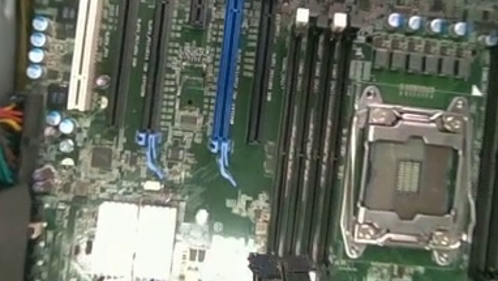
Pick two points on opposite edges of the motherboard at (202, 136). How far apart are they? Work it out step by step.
Physical size ≈ 26.0 cm
Edge pixels: (44, 131), (482, 146)
Size in pixels = sqrt((482 - 44)^2 + (146 - 131)^2) = 438 px
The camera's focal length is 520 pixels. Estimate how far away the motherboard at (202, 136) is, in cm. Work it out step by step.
Depth = focal length * physical size / size in pixels = 520 * 26.0 / 438 = 30.9 cm
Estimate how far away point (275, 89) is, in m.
0.306
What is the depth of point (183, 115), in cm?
30.2
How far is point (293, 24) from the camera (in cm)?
30.1
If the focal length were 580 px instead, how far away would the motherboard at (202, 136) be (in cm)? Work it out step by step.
Depth = focal length * physical size / size in pixels = 580 * 26.0 / 438 = 34.4 cm
